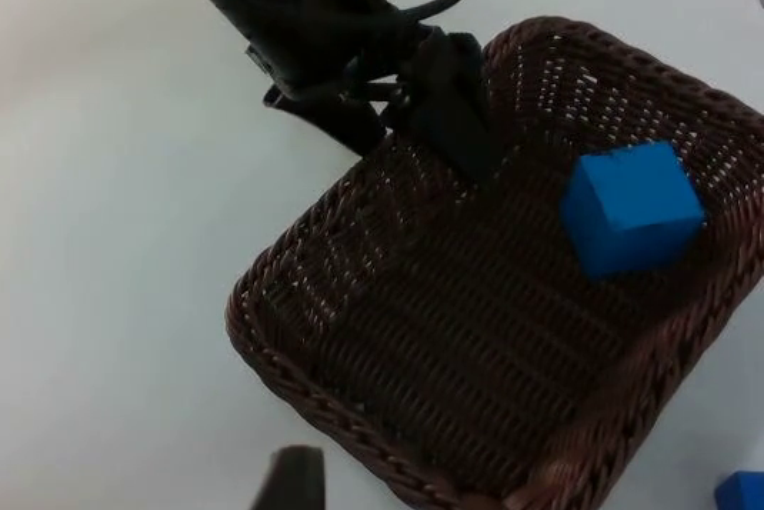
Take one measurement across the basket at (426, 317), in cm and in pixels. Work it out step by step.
Actual size ≈ 18.8 cm
Opposite edges: (374, 152), (680, 382)
Size in the image = sqrt((680 - 374)^2 + (382 - 152)^2) = 383 px
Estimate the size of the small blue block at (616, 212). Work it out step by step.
Actual size ≈ 7.1 cm
Opposite edges: (564, 223), (695, 197)
Size in the image = sqrt((695 - 564)^2 + (223 - 197)^2) = 134 px
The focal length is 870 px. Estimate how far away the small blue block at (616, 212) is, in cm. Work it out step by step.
Distance = focal length * actual size / size in the image = 870 * 7.1 / 134 = 46.1 cm
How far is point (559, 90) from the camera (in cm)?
53.7
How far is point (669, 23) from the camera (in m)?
0.621
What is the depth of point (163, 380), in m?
0.480
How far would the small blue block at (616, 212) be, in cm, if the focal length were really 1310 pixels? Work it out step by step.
Distance = focal length * actual size / size in the image = 1310 * 7.1 / 134 = 69.4 cm
